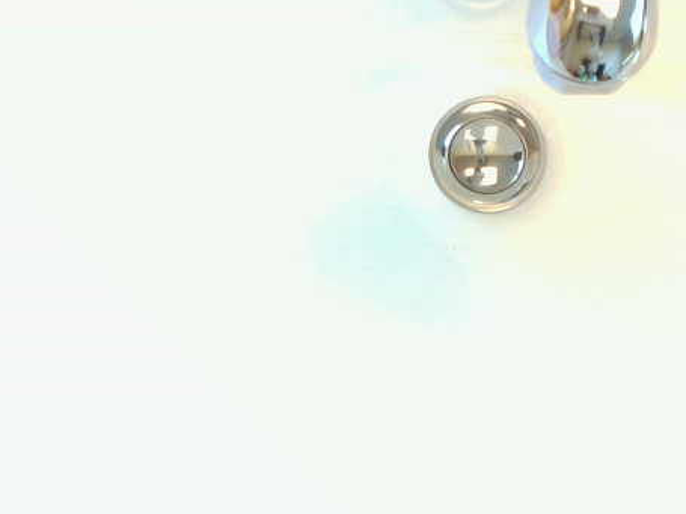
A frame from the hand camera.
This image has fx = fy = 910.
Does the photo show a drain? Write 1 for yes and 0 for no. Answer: 1
